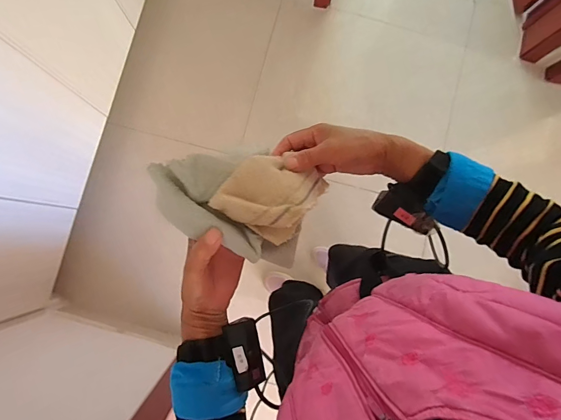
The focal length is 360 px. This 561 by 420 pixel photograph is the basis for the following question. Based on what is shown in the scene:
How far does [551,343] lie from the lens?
196mm

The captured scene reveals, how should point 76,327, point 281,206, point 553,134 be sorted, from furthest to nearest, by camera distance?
point 553,134 > point 76,327 > point 281,206

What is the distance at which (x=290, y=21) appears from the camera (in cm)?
145.4

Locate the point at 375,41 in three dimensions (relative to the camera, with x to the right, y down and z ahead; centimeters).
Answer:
(40.5, -72.3, 150.5)

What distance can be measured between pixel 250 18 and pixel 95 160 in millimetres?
849

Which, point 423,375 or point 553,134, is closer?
point 423,375

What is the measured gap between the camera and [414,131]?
1.532 metres

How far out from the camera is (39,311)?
3.757ft

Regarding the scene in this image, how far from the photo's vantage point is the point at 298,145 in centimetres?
44.3

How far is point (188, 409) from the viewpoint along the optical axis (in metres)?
0.377

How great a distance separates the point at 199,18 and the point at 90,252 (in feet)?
3.344

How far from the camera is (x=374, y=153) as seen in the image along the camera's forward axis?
0.409 meters

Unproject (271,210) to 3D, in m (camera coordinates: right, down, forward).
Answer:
(-0.010, -0.001, 0.363)

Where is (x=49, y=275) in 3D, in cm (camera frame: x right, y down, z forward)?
(-76.2, 21.5, 117.1)

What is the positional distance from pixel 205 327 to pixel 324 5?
1.428 meters

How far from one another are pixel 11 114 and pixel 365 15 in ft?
4.378

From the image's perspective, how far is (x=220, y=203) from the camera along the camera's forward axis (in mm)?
361

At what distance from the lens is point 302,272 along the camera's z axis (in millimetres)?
1365

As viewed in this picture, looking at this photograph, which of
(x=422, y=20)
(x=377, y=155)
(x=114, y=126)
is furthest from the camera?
(x=422, y=20)

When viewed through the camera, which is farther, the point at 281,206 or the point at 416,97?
the point at 416,97

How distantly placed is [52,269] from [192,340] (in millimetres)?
1029

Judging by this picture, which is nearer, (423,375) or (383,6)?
(423,375)

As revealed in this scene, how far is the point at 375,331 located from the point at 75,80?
110.9 centimetres
